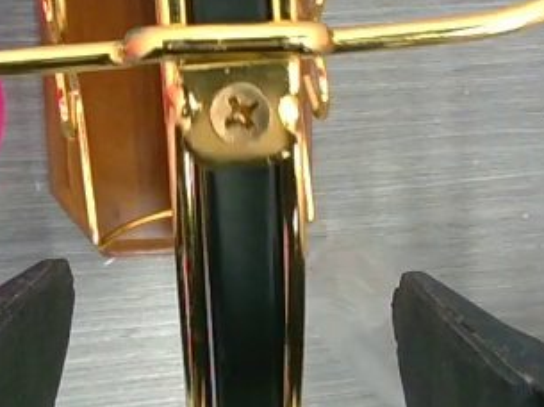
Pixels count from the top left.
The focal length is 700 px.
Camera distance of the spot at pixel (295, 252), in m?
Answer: Approx. 0.100 m.
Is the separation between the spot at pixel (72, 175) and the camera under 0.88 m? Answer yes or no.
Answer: Yes.
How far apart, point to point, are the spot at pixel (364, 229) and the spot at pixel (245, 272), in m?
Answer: Approx. 0.310 m.
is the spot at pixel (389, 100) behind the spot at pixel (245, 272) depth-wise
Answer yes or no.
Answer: Yes.
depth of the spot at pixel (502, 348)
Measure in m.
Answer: Approx. 0.098 m.
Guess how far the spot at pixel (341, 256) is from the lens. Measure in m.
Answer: Approx. 0.403 m.
